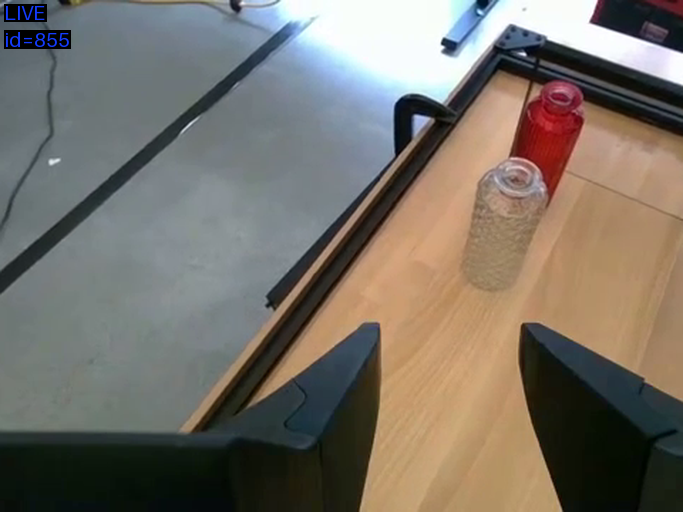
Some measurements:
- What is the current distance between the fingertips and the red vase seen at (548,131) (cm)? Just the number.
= 32.6
